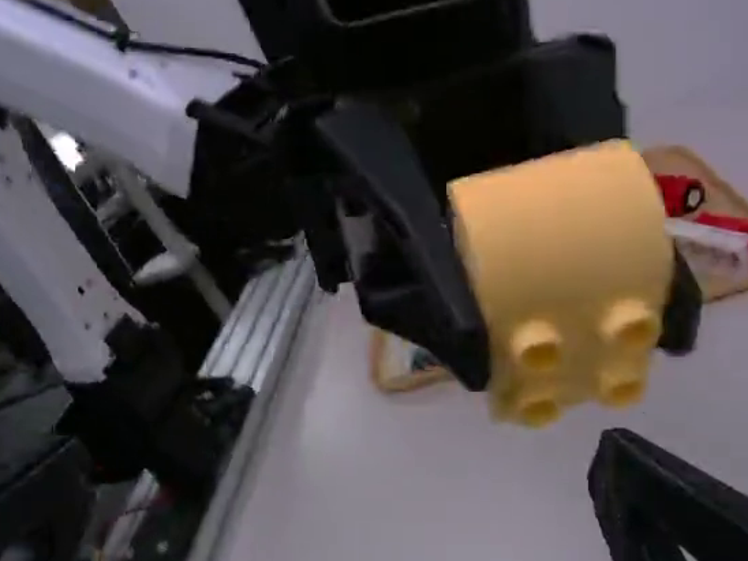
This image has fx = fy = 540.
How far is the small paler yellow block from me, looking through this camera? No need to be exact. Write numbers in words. three inches
